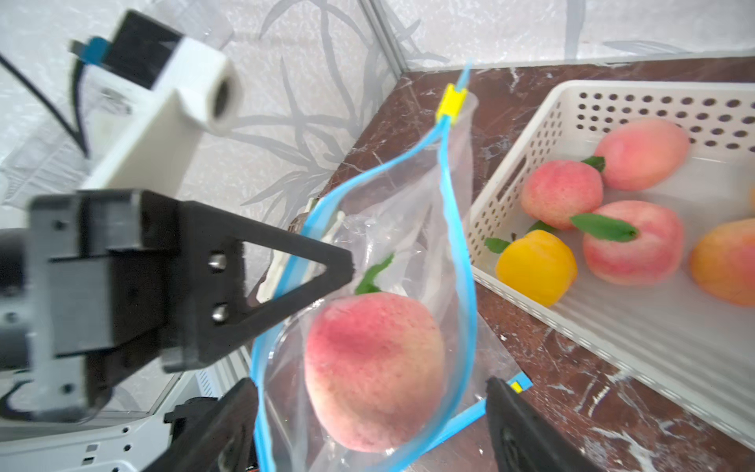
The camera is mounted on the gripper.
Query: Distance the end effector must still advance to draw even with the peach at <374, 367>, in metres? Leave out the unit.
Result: 0.021
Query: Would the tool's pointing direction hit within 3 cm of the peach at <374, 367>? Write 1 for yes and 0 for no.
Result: 1
